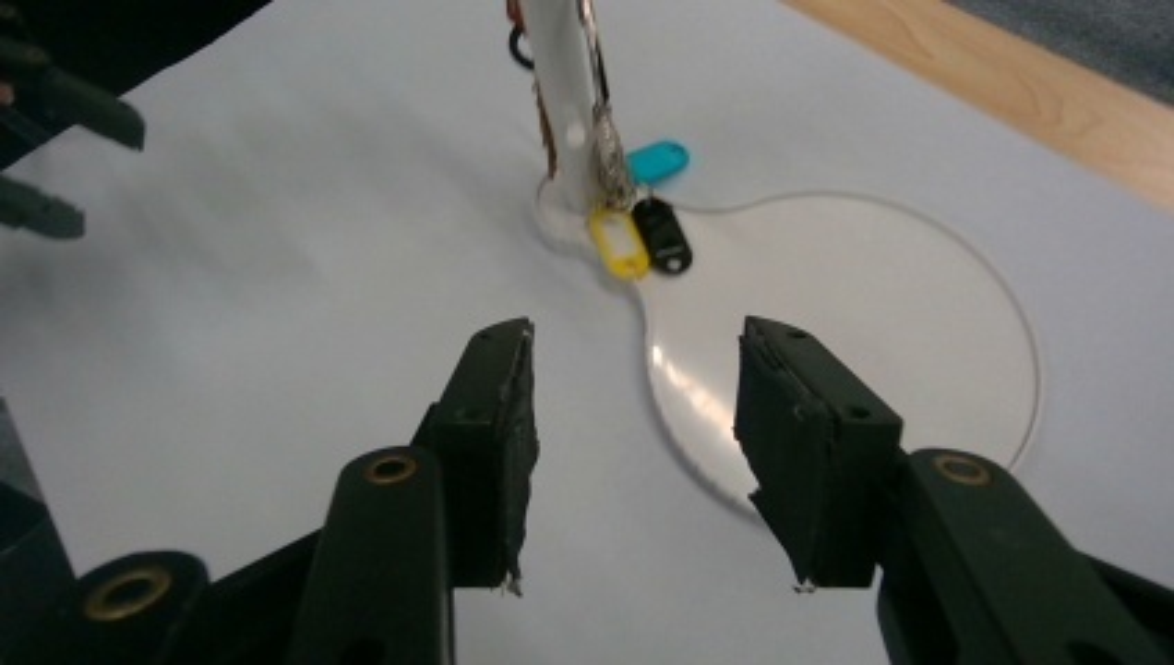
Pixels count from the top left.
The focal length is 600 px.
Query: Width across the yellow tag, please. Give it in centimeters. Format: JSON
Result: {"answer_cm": 2.3}
